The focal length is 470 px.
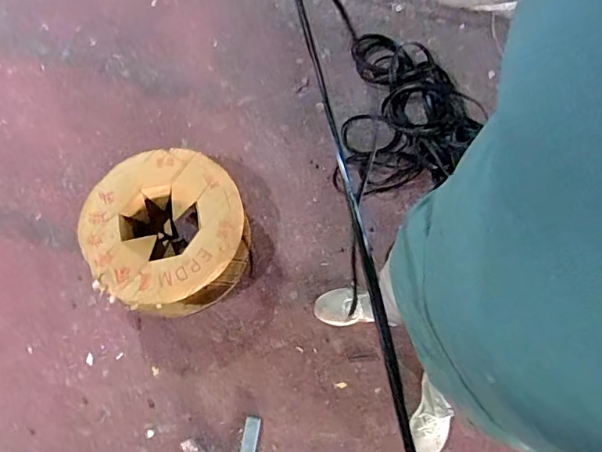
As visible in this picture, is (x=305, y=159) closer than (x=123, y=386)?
No

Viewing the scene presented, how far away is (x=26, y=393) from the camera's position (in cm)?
143.5

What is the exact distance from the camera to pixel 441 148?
1.660 m

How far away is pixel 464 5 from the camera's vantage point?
1.883 meters

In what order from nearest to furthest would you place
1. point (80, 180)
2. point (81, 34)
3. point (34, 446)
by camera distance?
1. point (34, 446)
2. point (80, 180)
3. point (81, 34)

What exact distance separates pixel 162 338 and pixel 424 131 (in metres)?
1.136

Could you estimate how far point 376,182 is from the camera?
63.67 inches

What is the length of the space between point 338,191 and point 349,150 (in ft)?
0.486

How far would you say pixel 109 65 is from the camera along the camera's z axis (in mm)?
1783

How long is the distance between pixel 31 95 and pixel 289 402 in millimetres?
1435

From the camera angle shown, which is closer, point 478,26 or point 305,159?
point 305,159

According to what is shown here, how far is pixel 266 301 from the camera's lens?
1.519 metres

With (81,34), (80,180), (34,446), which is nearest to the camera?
(34,446)

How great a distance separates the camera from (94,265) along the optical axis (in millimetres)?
1328

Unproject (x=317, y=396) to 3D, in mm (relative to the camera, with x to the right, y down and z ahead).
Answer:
(51, 520, 1427)

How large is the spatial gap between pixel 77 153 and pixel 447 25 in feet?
4.881

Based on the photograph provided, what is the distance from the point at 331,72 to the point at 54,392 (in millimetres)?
1415

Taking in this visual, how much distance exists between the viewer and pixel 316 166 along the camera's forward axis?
1671 mm

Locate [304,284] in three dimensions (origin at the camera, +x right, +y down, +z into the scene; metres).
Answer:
(0.012, 0.191, 1.532)

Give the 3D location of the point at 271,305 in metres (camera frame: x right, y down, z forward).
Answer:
(-0.095, 0.257, 1.513)

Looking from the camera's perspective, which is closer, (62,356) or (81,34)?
(62,356)

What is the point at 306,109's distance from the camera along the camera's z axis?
5.678 ft

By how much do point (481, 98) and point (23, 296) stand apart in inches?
67.88
